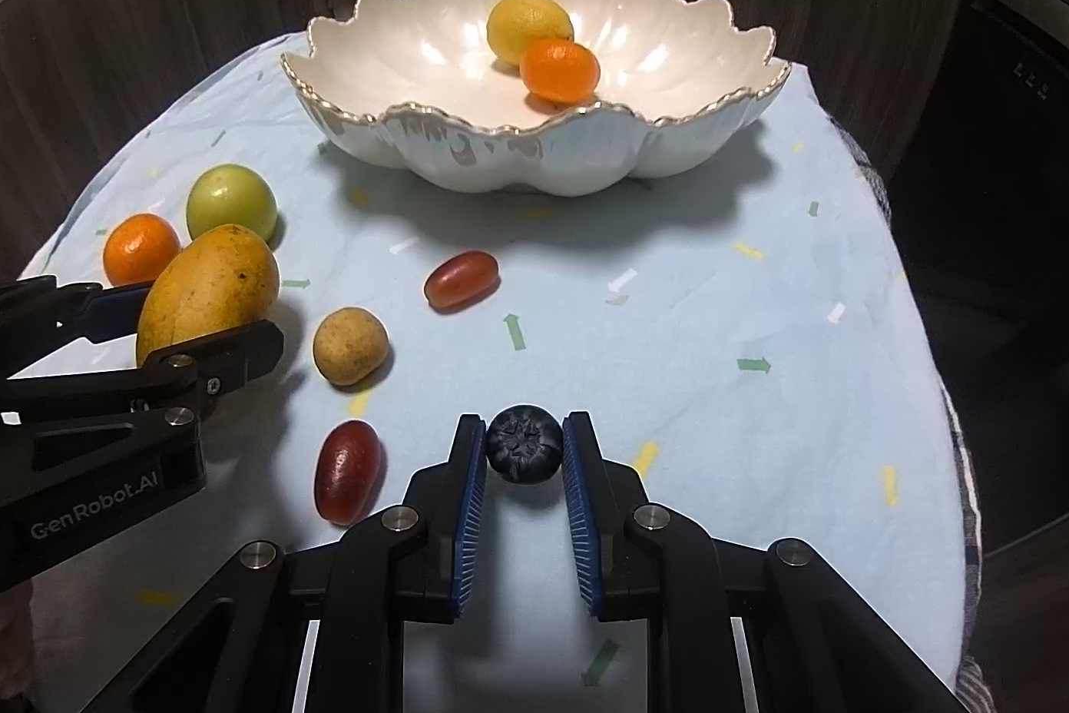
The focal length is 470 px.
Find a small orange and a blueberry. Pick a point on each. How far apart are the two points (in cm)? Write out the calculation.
Small orange: at (560, 70), depth ≈ 24.2 cm
Blueberry: at (521, 438), depth ≈ 11.2 cm
Gap across the image ≈ 16.5 cm
Depth gap = 24.2 - 11.2 = 13.0 cm
Total distance = sqrt(gap across the image^2 + depth gap^2) = sqrt(16.5^2 + 13.0^2) = 21.0 cm
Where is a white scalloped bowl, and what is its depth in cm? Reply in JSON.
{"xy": [406, 84], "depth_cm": 29.4}
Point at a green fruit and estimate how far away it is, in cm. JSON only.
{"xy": [231, 195], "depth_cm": 18.3}
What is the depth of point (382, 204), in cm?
22.6
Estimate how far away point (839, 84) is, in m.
0.55
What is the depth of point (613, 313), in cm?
17.8
